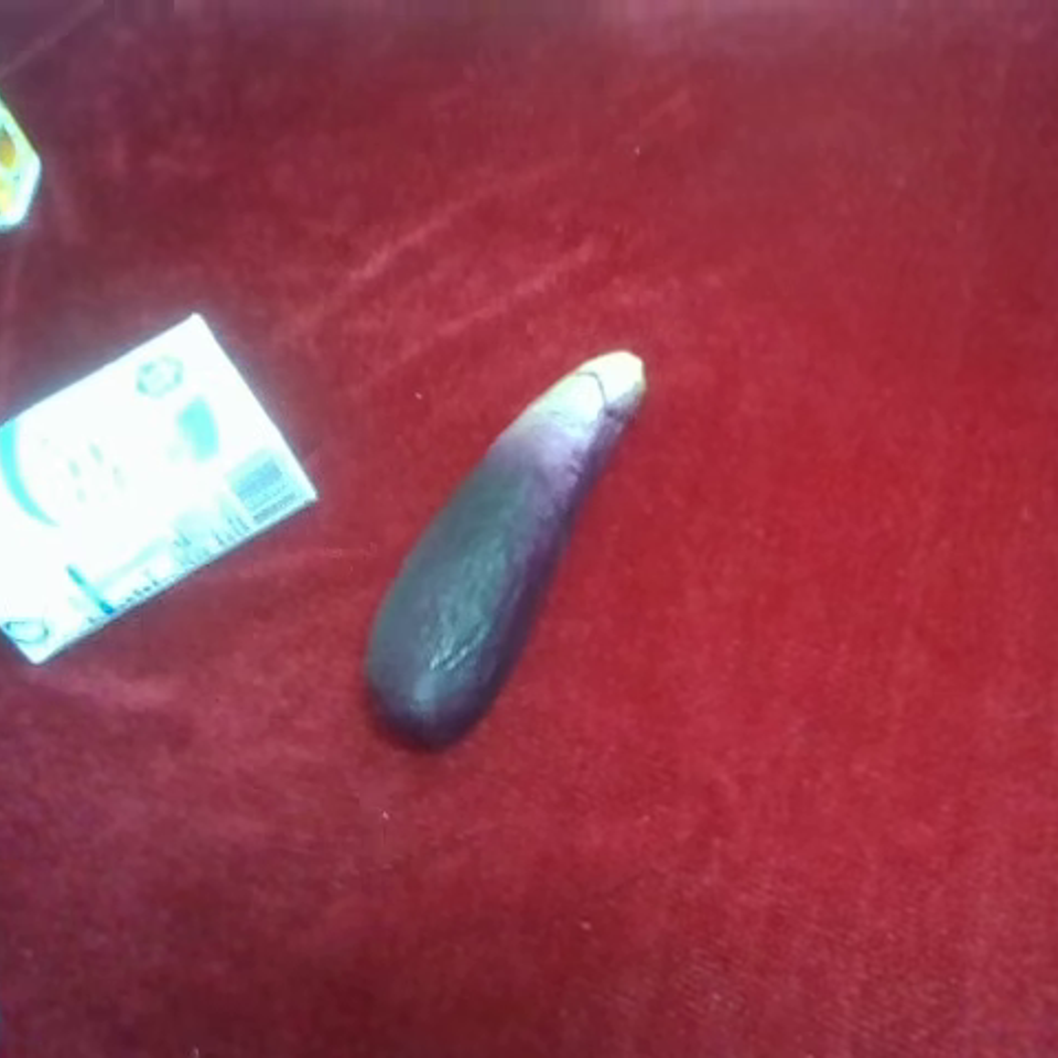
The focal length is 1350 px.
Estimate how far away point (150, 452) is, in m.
0.442
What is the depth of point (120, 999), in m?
0.383
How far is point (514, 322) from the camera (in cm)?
51.5
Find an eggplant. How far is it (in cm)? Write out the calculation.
Pixel: (501, 552)
Opposite edges: (443, 505), (554, 564)
Span in the image = √((554 − 443)² + (564 − 505)²) = 126 px
Physical span ≈ 4.0 cm
Distance = focal length × physical span / span in the image = 1350 × 4.0 / 126 = 42.9 cm
